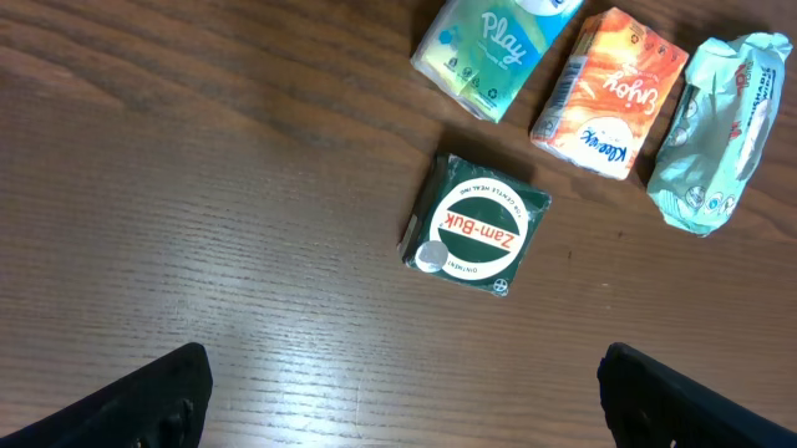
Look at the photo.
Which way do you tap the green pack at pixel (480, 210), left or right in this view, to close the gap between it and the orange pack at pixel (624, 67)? right
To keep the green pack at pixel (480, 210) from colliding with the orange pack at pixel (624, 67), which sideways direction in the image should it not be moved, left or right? right
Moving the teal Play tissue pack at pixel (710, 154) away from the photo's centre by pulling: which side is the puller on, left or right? right
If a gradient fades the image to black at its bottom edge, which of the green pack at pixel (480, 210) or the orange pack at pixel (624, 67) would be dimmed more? the green pack
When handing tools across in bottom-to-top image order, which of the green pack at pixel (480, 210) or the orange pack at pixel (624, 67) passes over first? the green pack
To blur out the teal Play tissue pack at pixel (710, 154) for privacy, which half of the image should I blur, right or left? right
